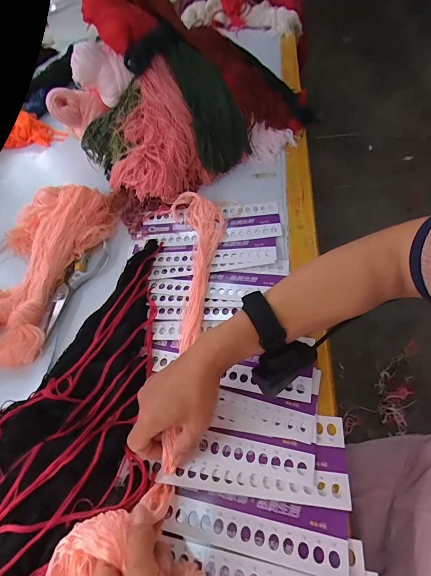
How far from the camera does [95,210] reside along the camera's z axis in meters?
0.55

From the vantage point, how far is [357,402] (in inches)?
38.57

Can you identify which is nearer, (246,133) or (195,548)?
(195,548)

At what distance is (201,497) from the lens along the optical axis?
323 mm

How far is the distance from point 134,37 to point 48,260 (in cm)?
40.5

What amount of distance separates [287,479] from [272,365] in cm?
11.7

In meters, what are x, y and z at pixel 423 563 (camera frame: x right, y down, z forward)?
(0.199, 0.263, 0.297)

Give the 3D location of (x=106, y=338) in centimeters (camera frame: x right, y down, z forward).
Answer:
(-14.6, 6.8, 41.8)

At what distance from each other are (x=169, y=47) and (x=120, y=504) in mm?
699

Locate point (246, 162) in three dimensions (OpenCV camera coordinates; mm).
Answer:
(64, -255, 633)

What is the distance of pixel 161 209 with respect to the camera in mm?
576

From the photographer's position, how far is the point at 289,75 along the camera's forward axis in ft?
2.90

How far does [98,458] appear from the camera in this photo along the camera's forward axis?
1.077 ft

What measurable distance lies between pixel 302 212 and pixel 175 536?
478 millimetres

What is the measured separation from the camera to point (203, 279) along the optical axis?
0.47m

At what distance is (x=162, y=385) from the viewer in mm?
306

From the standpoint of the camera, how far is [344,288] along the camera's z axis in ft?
0.99

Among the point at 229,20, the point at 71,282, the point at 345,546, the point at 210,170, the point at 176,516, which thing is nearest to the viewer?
the point at 345,546

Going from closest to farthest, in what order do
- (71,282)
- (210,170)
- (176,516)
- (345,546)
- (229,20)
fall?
(345,546)
(176,516)
(71,282)
(210,170)
(229,20)

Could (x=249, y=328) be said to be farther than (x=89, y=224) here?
No

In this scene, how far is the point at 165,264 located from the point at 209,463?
293mm

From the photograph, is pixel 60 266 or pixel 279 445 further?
pixel 60 266

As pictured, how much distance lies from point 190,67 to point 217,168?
185mm
